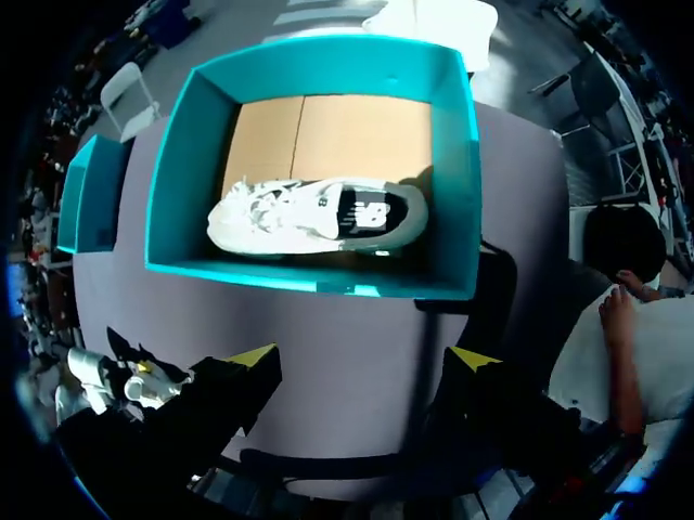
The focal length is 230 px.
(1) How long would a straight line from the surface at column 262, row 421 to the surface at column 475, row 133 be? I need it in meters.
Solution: Approximately 0.569 m.
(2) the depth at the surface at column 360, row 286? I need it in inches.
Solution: 7.3 in or so.
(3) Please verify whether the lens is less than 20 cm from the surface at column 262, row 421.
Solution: No.
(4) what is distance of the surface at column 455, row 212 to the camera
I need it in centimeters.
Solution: It's 22.1 cm away.
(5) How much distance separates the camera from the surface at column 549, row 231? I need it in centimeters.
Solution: The depth is 31.8 cm.
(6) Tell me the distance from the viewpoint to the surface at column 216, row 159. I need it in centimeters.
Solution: 30.0 cm, roughly.
